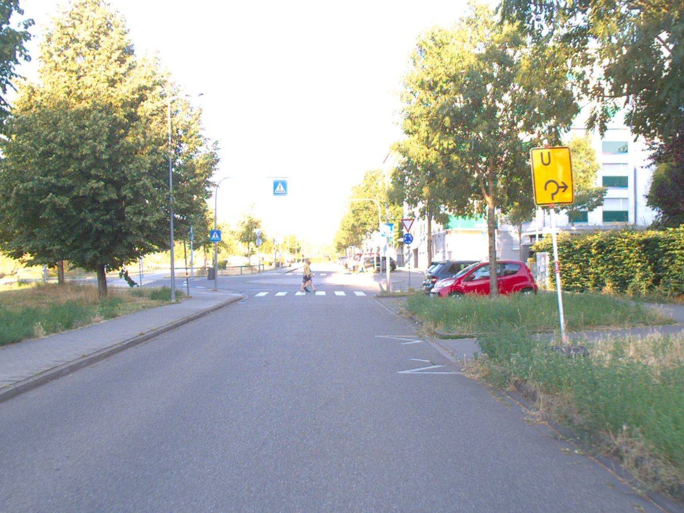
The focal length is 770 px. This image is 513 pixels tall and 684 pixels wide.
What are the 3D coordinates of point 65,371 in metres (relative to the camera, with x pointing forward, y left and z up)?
(11.07, 3.97, -1.58)

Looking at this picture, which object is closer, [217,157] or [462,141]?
[462,141]

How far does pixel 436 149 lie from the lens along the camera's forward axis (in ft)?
66.5

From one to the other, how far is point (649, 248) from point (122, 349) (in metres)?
16.7

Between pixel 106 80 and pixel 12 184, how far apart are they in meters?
4.71

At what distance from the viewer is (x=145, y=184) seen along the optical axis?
2672 cm

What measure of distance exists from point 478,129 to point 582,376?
12.7 m

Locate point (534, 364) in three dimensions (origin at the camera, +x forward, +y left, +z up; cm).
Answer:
(883, -221, -118)

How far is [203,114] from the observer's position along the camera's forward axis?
97.2 feet

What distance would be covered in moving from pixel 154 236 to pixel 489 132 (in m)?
13.8

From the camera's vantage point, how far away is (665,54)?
9.57 meters

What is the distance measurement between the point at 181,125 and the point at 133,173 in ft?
10.5

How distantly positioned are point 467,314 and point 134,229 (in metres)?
14.8

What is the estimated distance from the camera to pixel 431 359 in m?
12.1

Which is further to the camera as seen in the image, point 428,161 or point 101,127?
point 101,127

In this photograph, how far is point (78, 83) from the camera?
91.1 ft

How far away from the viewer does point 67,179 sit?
86.9 ft

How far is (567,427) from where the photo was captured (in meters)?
6.88

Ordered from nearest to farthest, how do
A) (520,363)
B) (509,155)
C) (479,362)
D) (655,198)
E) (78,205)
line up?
(520,363) → (479,362) → (509,155) → (655,198) → (78,205)

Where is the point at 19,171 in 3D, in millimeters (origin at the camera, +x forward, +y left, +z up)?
(28811, 12040, 3027)

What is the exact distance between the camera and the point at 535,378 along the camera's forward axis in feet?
28.5

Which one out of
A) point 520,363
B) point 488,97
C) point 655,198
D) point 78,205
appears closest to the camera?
point 520,363

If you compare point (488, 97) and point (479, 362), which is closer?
point (479, 362)
